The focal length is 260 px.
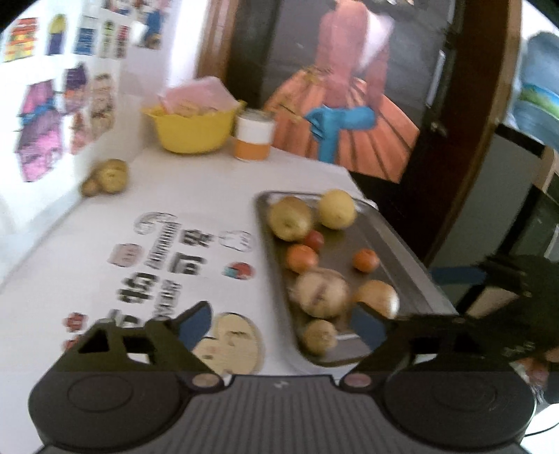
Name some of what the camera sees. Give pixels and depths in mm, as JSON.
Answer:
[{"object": "printed cloth", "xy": [105, 244], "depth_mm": 249}, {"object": "small brown fruit", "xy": [319, 336], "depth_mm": 197}]

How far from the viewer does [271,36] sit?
639 millimetres

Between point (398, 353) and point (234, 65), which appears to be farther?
point (234, 65)

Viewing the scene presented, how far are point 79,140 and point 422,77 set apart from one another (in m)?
1.029

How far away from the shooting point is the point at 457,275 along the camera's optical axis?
210mm

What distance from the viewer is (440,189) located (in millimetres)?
861

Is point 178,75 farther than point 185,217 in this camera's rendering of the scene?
Yes

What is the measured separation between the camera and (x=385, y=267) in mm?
319

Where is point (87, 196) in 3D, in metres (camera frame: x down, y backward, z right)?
(-0.068, -0.311, -0.297)

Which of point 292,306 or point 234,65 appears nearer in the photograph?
point 292,306

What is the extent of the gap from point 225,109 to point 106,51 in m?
0.298

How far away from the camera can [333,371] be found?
178mm

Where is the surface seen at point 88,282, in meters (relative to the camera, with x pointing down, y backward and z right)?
(0.041, -0.202, -0.191)

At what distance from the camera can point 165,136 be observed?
1.510 feet

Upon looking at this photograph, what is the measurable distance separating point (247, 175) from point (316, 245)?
23.5 cm

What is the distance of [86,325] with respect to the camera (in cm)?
16.6

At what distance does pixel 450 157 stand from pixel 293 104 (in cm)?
61.8

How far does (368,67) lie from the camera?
2.302 feet
